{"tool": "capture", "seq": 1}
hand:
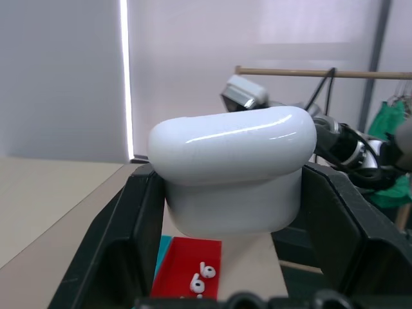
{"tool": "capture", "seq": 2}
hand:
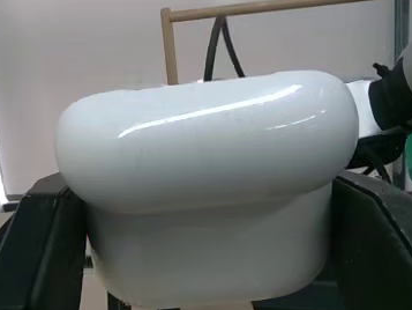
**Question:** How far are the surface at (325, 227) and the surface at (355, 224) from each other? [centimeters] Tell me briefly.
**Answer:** About 0.9 cm apart.

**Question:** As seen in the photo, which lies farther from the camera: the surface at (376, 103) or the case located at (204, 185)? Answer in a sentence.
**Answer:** The surface at (376, 103), it's more distant.

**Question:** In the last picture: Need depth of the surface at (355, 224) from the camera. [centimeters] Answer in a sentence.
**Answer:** I'd say 8.6 cm.

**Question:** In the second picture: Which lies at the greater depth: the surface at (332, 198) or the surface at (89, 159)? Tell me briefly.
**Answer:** Farther: the surface at (332, 198)

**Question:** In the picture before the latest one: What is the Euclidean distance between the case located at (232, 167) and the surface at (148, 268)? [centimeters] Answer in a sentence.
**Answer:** It's about 3.8 cm.

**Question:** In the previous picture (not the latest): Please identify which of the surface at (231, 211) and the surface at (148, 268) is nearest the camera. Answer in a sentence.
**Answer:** The surface at (148, 268) is in front.

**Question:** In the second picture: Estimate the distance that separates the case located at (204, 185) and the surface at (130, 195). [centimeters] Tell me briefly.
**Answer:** Just about 1.3 cm.

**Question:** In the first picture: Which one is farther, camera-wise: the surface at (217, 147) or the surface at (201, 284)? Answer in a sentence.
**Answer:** The surface at (201, 284) is more distant.

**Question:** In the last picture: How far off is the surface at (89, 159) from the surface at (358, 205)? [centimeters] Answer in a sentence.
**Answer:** It's about 4.9 cm.

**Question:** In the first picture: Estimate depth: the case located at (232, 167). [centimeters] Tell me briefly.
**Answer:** 7.7 cm or so.

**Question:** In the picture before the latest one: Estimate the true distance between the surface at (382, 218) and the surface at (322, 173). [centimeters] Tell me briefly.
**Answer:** Looks like 2.2 cm.

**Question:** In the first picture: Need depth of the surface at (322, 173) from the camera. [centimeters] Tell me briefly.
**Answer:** Maybe 8.2 cm.

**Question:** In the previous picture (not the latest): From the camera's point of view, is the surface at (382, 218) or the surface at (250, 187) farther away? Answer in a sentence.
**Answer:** I think the surface at (250, 187).

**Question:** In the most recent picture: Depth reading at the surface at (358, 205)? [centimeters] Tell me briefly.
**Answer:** Close to 8.5 cm.

